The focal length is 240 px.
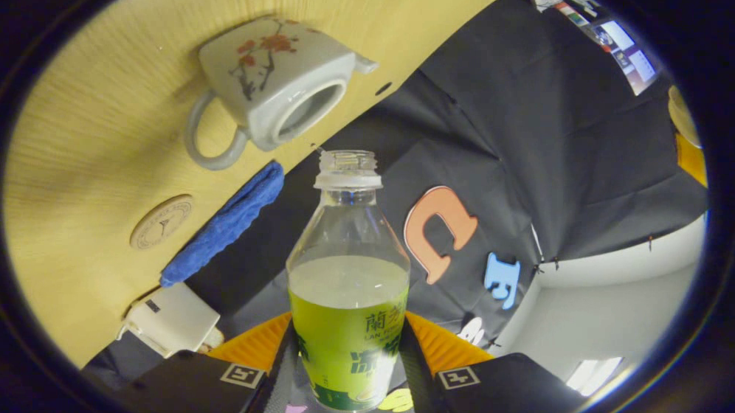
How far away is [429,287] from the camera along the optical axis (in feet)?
2.62

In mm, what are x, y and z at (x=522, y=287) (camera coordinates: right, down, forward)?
(949, 553, 1142)

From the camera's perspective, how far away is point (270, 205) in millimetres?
586

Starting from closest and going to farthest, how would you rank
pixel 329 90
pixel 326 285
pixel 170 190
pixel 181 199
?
pixel 326 285 → pixel 329 90 → pixel 170 190 → pixel 181 199

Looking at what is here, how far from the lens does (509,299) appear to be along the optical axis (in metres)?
1.07

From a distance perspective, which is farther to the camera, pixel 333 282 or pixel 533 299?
pixel 533 299

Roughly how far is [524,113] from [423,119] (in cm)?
38.5

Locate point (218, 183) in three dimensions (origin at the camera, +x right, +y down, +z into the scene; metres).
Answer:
(-0.227, -0.041, 0.311)

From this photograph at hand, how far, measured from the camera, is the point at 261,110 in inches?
3.36

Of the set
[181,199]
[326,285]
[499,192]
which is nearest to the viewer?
[326,285]

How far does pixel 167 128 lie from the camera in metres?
0.13

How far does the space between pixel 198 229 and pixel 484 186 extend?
1.03 m

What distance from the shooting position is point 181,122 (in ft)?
0.45

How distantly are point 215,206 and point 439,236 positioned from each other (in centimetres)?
72.0

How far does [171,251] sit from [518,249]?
1.43 metres

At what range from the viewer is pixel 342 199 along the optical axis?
0.10 metres

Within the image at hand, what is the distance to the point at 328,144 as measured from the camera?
0.67 metres

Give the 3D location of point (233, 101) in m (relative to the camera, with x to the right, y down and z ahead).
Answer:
(-0.058, -0.053, 0.083)

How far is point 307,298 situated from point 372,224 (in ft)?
0.15

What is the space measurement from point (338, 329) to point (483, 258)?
40.84 inches

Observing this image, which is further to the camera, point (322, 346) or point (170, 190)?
point (170, 190)

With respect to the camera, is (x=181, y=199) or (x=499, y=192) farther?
(x=499, y=192)

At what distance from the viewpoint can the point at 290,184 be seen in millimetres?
614
